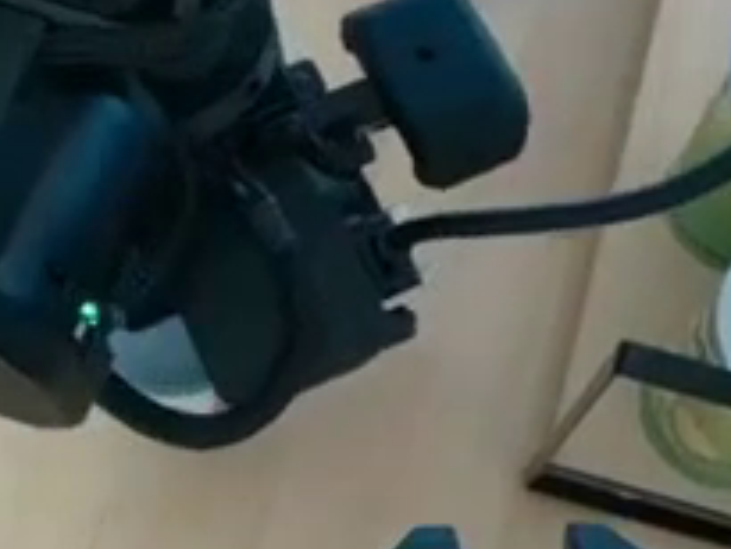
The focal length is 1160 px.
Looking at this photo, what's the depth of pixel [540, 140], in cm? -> 54.5 cm from the camera.
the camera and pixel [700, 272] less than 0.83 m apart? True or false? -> true
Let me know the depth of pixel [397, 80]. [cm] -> 33.4 cm from the camera.
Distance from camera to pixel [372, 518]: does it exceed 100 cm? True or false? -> false
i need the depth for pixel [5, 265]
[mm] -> Roughly 210 mm.
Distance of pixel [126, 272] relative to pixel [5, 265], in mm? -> That's roughly 38 mm.
